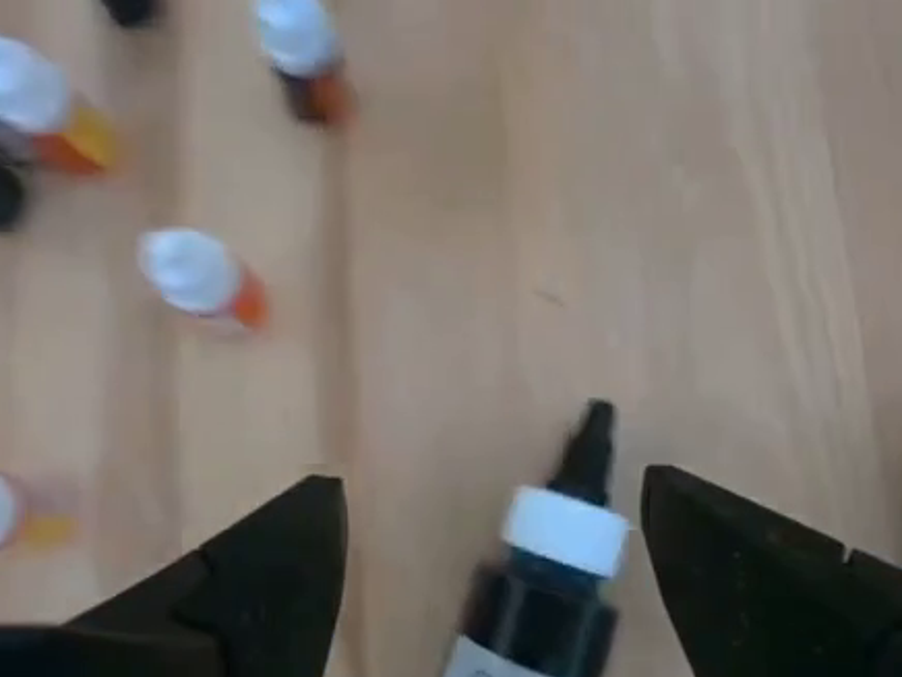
In the gripper's forward direction, the gap from the tips to the white collar at pixel (x=567, y=533) measures 3.8 cm.
The end effector points straight at the white collar at pixel (x=567, y=533) after shifting 2.1 cm right and 3.3 cm down.
